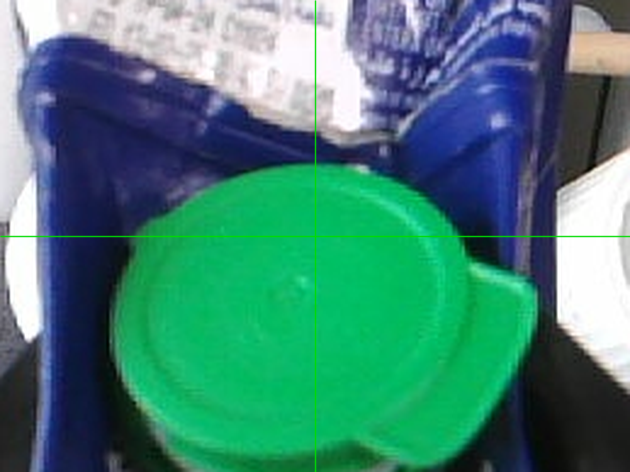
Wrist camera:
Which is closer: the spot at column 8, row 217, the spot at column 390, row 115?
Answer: spot at column 390, row 115
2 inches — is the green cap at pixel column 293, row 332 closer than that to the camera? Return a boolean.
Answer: False
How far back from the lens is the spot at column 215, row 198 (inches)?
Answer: 3.8
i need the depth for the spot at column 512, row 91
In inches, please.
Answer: 3.9
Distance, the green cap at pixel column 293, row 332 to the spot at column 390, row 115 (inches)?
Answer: 1.0
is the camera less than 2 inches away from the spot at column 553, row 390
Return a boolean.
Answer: False
